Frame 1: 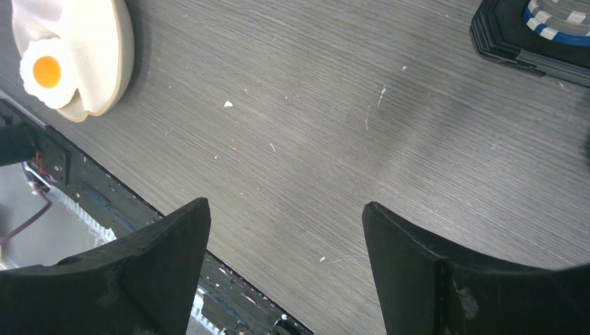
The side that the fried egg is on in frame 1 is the left.
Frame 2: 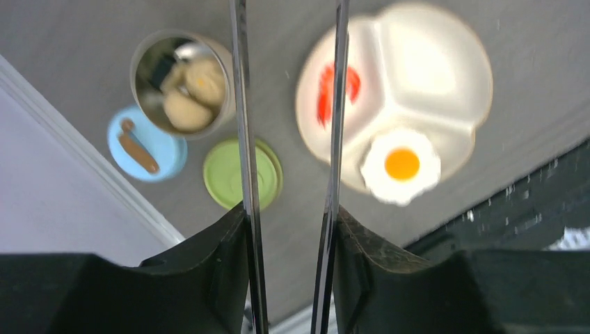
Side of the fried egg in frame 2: right.
